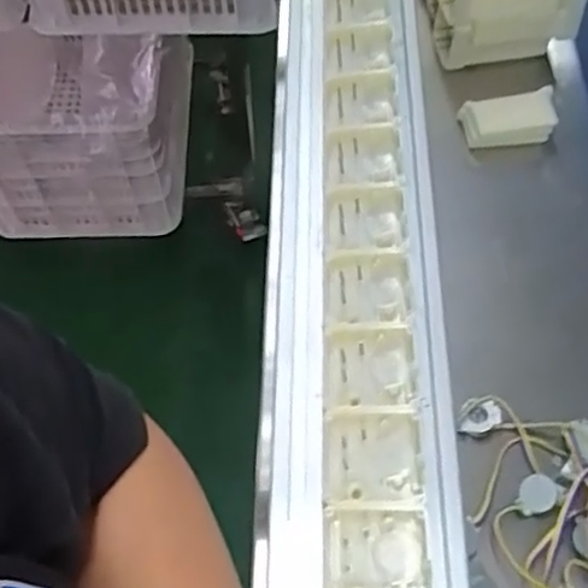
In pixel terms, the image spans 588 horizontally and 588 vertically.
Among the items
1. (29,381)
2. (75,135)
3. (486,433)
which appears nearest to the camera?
(29,381)

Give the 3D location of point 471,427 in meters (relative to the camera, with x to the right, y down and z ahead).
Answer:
(0.128, 0.095, 0.540)

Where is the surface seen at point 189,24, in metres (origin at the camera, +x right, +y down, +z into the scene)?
(-0.149, -0.385, 1.018)

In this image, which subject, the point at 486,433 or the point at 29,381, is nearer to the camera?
the point at 29,381

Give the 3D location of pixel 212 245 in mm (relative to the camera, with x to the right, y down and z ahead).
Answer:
(-171, -104, 1526)

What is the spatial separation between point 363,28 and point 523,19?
0.696 feet

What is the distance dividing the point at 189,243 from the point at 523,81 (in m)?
0.91

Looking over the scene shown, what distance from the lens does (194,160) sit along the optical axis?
5.840ft

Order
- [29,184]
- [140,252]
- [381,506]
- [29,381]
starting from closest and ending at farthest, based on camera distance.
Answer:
1. [29,381]
2. [381,506]
3. [29,184]
4. [140,252]

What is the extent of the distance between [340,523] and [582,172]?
43.2cm

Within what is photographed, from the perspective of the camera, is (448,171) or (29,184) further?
(29,184)

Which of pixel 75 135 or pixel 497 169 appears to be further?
pixel 75 135

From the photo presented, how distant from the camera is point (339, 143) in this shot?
50.4 centimetres

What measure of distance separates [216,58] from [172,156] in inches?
13.76

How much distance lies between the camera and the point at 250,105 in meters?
1.65

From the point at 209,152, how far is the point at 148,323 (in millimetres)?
447

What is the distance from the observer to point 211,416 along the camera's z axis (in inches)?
70.11

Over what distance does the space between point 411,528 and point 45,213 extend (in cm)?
116.3

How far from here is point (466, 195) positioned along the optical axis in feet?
2.25

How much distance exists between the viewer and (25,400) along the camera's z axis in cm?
25.6

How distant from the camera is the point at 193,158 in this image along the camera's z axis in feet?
5.83

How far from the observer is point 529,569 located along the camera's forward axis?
0.48m

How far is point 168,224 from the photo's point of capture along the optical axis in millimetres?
1453
